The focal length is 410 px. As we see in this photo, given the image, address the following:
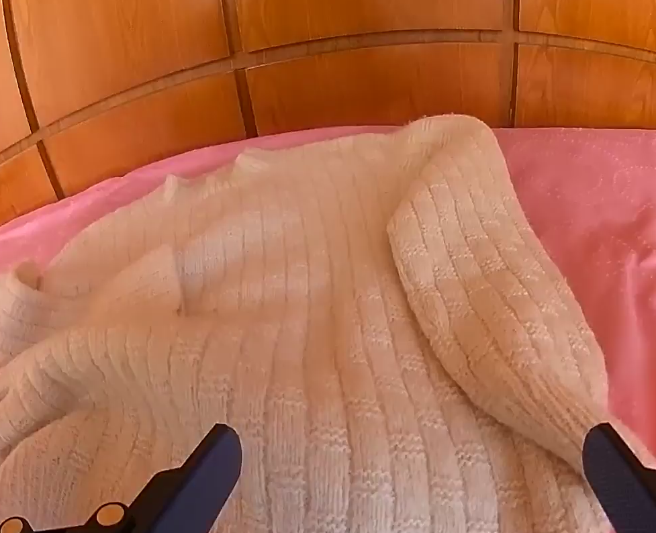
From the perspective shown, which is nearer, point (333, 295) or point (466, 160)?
point (333, 295)

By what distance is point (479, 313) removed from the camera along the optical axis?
0.200 meters

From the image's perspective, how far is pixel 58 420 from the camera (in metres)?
0.201

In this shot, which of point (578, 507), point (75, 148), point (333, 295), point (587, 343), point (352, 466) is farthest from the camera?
point (75, 148)

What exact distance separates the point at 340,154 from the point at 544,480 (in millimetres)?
372

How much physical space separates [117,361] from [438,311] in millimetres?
171

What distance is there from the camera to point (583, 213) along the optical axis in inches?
12.25

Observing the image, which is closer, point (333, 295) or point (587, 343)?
point (587, 343)

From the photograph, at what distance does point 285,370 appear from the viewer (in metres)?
0.204

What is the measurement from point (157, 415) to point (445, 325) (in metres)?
0.156

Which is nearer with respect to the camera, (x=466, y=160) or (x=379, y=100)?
(x=466, y=160)

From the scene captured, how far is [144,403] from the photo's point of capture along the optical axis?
19.5 cm

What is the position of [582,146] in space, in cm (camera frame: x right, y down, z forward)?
(30.4, -15.9, 43.0)

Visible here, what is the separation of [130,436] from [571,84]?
0.677 metres

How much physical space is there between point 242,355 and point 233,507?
80 mm

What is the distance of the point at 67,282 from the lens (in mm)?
334

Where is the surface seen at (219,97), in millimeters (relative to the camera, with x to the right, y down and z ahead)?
(-163, -244, 555)

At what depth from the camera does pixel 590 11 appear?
436 mm

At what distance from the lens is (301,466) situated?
0.161 metres

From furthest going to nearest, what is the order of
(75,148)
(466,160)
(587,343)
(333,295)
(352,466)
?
(75,148) > (466,160) > (333,295) > (587,343) > (352,466)

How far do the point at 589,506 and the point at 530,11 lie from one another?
1.958 feet

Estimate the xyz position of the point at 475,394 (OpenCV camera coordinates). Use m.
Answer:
(0.064, 0.056, 0.169)

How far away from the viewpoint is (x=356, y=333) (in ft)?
0.718
